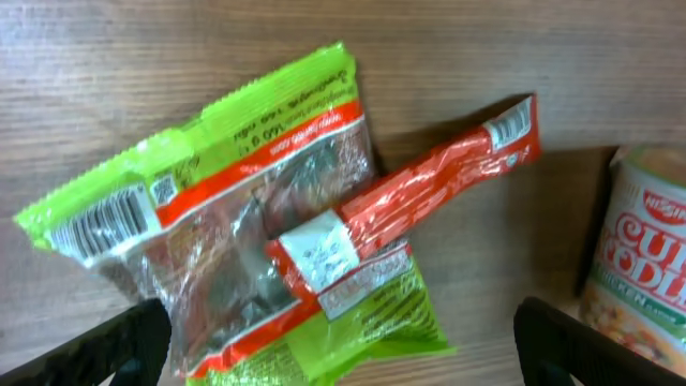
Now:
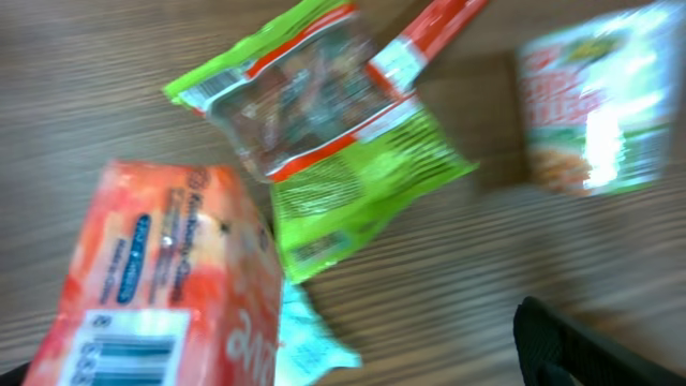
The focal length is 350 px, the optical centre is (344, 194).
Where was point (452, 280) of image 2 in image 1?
out of view
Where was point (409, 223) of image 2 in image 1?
hidden
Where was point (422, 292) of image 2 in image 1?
out of view
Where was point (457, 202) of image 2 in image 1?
[473, 324]
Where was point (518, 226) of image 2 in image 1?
hidden
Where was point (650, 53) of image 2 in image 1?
out of view
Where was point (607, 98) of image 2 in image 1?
out of view
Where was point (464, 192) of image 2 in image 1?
[485, 314]
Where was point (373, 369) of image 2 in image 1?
out of view
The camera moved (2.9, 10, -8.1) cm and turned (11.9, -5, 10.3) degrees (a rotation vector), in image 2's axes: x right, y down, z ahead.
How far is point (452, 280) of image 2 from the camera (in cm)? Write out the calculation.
Same point in image 1: out of view, so can't triangulate
Depth by eye ≈ 27.4 cm
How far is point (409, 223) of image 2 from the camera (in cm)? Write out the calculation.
Same point in image 1: hidden, so can't triangulate
Depth by eye ≈ 26.5 cm
